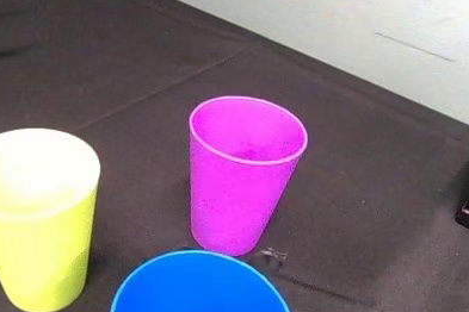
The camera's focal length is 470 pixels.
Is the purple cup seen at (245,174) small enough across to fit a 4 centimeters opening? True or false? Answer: false
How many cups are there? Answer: There are three cups in view.
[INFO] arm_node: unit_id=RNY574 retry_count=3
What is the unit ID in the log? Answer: RNY574
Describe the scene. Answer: Brightly coloured cups stand on a dark cloth-like surface: a purple one near the middle, a yellow-green one at the left, and a blue one cut off by the bottom edge. A pale grey surface fills the top right corner, and a small part of a dark object shows at the right edge.
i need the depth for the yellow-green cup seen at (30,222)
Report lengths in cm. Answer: 18.9 centimeters
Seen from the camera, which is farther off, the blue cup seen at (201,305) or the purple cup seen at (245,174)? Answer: the purple cup
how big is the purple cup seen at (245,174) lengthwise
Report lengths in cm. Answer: 9.4 centimeters
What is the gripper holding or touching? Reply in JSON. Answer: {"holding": null, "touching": null}
